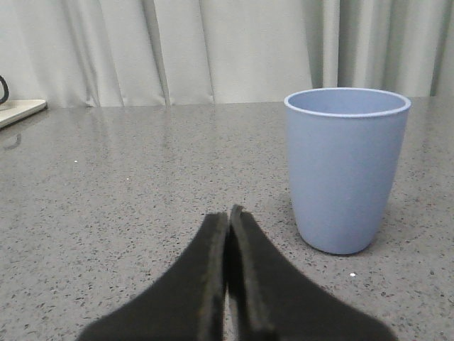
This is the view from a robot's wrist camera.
Give me the longest visible dimension of the blue cup located at column 345, row 170.
12.1 cm.
